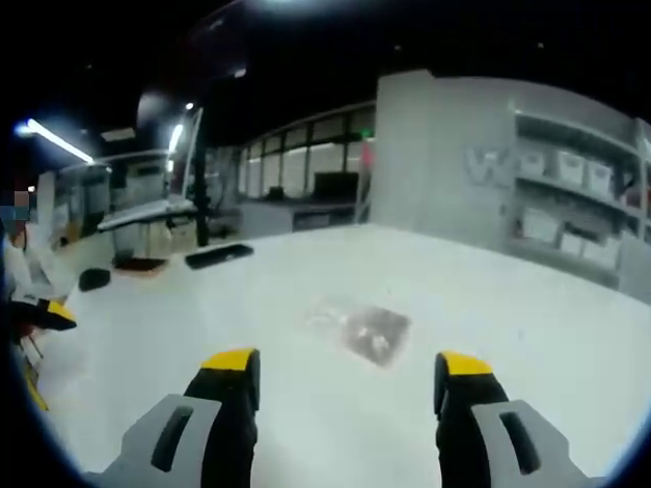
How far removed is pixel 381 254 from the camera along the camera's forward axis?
22.82 inches

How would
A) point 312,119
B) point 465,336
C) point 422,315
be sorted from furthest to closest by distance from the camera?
point 312,119, point 422,315, point 465,336

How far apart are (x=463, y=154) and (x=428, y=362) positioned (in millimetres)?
2526

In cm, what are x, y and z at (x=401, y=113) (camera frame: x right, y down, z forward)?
(88.3, -160.1, 223.1)

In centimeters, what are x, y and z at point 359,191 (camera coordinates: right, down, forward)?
(41.4, -64.5, 263.1)

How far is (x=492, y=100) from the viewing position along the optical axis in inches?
60.14

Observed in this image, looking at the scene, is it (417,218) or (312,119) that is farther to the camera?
(312,119)

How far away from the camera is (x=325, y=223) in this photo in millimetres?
2445

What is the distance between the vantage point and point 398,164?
7.905 feet

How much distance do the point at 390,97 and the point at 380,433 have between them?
3.019 meters

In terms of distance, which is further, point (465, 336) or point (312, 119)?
point (312, 119)

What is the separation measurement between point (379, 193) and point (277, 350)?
8.551 feet

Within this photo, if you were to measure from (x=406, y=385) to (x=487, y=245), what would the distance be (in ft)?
7.932

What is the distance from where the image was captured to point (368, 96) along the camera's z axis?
9.451 feet

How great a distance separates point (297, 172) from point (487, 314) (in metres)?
4.440

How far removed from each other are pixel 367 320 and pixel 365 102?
3.639m

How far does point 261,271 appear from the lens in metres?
0.424

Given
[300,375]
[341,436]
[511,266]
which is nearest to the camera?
[341,436]

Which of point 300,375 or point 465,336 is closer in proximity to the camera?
point 300,375

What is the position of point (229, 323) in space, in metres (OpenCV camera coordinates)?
(-0.123, 0.099, 0.249)

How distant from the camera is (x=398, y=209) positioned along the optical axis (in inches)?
99.39

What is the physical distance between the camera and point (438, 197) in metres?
2.229

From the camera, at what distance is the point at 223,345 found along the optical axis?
207mm
